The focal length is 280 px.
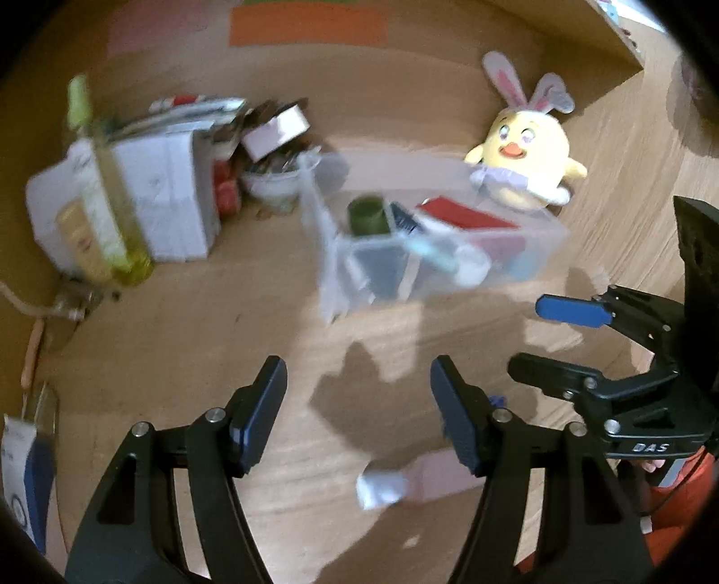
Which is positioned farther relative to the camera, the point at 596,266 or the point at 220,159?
the point at 596,266

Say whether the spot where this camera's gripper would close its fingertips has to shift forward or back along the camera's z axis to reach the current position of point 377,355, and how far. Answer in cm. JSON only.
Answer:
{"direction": "forward", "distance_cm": 7.2}

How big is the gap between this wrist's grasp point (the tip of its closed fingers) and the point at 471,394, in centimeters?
6.0

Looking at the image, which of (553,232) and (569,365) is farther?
(553,232)

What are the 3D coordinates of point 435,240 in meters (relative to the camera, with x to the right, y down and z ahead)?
(0.053, -0.035, 0.183)

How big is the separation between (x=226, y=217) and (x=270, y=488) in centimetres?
29.8

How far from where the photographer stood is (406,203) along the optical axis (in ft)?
1.126

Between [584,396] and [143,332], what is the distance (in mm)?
311

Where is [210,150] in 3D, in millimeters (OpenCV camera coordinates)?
(-151, -143, 225)

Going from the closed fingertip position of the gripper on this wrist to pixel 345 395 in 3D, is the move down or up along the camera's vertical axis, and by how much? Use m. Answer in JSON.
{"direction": "down", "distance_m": 0.036}

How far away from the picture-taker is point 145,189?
7.24 inches

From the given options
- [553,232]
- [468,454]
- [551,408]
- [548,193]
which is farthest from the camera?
[548,193]

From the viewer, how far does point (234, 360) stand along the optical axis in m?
0.185

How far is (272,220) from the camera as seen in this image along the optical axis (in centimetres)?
30.8

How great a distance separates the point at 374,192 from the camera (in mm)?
318

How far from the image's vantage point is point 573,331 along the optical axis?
23.4 cm

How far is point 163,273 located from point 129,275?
0.130ft

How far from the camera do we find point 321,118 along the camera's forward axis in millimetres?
336

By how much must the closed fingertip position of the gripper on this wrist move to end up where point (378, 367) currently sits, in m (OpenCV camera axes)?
(0.014, 0.021, 0.065)

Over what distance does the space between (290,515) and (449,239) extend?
0.688 feet

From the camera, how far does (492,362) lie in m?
0.204

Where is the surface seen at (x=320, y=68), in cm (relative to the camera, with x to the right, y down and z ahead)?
(-5.2, -29.7, 27.9)

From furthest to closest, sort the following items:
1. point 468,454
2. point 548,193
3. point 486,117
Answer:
point 486,117
point 548,193
point 468,454

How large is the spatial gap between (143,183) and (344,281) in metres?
0.207

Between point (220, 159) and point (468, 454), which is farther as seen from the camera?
point (220, 159)

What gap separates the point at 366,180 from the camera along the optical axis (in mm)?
302

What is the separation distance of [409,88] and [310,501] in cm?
48.6
